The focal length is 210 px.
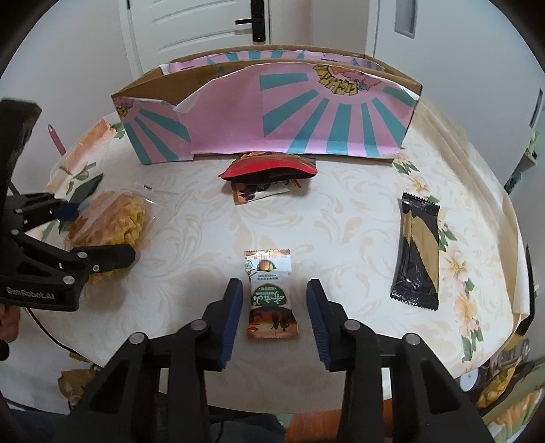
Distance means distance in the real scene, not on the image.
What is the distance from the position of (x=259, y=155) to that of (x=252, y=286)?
114 millimetres

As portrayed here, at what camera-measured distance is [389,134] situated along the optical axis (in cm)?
17.2

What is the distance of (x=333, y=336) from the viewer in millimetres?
72

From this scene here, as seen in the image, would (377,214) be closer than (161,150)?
Yes

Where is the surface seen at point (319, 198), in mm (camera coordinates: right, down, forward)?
(39, -29, 170)

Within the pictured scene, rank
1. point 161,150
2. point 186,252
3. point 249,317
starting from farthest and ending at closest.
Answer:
point 161,150
point 186,252
point 249,317

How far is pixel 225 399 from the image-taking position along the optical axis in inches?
3.38

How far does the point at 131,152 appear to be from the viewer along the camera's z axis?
241mm

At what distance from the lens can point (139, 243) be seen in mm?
148

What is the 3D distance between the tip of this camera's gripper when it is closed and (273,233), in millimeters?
42

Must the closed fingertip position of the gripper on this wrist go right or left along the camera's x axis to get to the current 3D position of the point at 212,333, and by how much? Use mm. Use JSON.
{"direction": "left", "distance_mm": 25}

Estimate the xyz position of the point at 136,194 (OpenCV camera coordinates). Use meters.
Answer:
(-0.144, -0.041, 0.185)

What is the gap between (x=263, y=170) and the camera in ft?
0.47

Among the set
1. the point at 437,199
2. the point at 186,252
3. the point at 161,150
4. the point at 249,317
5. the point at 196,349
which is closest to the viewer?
the point at 196,349

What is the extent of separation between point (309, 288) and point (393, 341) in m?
0.05

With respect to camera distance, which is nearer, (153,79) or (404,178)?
(153,79)

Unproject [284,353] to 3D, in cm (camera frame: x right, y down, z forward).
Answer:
(0.7, 6.7, 10.2)

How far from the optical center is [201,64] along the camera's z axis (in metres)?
0.24

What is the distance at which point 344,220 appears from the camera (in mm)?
156

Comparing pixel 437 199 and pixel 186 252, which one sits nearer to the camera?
pixel 186 252

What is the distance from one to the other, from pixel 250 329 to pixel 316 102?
18.1 cm

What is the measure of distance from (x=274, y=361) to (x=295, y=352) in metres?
0.01

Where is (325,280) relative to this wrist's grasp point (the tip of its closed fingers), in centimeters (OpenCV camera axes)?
(3.2, -0.6, -0.1)

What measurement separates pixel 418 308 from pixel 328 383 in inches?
3.10

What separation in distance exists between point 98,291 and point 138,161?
0.585ft

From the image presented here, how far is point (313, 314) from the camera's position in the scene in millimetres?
98

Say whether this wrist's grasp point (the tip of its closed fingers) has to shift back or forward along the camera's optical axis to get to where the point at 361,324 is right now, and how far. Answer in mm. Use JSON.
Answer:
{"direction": "back", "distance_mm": 55}
